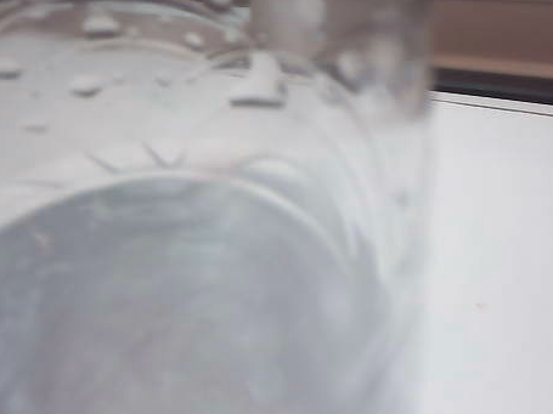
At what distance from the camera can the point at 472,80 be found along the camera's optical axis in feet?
1.476

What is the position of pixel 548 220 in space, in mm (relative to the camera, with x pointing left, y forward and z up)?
(-137, 285, -7)

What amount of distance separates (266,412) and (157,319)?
0.069 meters

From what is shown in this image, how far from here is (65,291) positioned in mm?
259

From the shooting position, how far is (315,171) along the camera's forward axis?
34.0 centimetres

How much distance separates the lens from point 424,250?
0.272 m

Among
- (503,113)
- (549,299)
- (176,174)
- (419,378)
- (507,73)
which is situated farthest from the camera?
(507,73)

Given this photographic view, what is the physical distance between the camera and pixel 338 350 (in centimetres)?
22.3

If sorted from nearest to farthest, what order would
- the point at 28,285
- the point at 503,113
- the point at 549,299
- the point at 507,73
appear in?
1. the point at 549,299
2. the point at 28,285
3. the point at 503,113
4. the point at 507,73

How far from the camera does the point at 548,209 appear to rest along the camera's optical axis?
0.294 meters

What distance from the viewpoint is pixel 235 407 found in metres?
0.201

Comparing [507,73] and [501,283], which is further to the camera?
[507,73]

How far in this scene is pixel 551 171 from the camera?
12.81 inches

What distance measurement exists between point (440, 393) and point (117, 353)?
4.97 inches

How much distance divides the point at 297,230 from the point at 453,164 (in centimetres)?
11.4

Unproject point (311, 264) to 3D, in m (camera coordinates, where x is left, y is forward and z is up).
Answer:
(-0.017, 0.268, -0.028)

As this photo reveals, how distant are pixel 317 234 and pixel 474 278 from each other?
0.256ft

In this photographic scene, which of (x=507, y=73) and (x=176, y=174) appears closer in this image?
(x=176, y=174)

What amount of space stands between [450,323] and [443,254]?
4.6 cm

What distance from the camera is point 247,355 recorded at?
8.73 inches

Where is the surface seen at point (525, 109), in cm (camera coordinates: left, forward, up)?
(-17.5, 39.6, 6.8)

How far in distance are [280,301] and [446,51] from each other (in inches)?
13.75

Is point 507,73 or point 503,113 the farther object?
point 507,73
